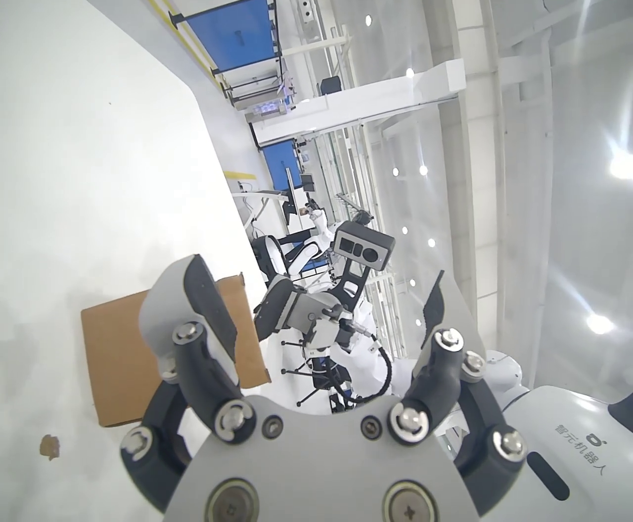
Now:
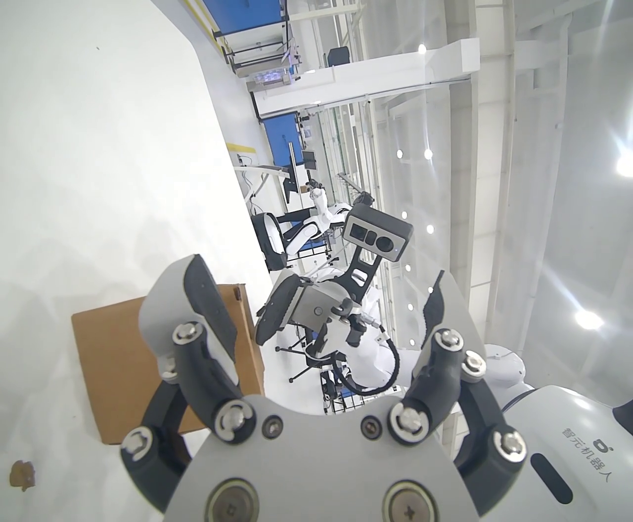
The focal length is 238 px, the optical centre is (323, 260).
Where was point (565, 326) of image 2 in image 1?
[578, 332]
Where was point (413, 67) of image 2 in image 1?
[402, 90]
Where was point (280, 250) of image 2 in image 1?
[282, 271]
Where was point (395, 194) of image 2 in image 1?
[394, 210]
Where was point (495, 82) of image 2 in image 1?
[482, 98]
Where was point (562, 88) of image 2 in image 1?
[548, 97]
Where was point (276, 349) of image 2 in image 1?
[282, 371]
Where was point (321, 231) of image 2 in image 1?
[322, 250]
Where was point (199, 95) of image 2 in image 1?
[195, 130]
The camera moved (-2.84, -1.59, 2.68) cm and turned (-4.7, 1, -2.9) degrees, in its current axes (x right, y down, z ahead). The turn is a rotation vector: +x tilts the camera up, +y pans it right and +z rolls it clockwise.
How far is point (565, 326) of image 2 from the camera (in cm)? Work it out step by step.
Same point in image 1: (578, 332)
Lens distortion: too large to triangulate
Depth: about 341.1 cm
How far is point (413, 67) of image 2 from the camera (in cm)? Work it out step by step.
Same point in image 1: (402, 90)
Lens distortion: too large to triangulate
Depth: about 398.3 cm
